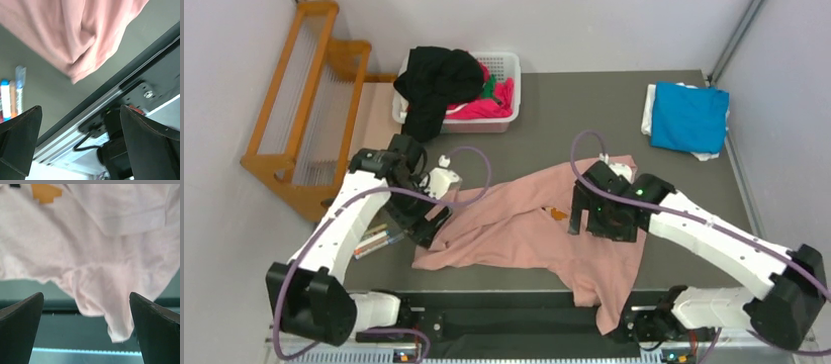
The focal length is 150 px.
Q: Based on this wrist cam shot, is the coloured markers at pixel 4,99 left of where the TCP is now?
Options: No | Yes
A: Yes
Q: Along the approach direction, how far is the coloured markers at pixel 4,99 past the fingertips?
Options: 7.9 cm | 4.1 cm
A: 7.9 cm
